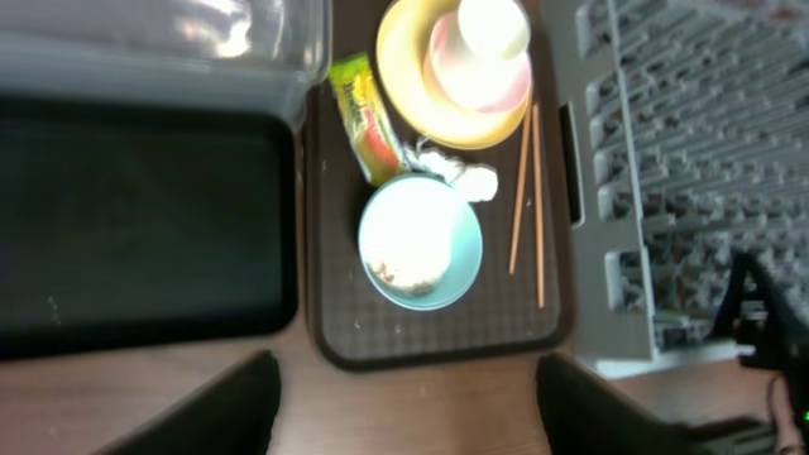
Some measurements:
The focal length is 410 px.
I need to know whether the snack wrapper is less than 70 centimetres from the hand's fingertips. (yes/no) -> Yes.
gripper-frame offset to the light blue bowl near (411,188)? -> Right by 0.4 centimetres, then down by 6.4 centimetres, then forward by 29.0 centimetres.
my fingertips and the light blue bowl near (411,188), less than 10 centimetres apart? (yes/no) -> No.
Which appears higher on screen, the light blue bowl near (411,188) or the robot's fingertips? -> The light blue bowl near (411,188).
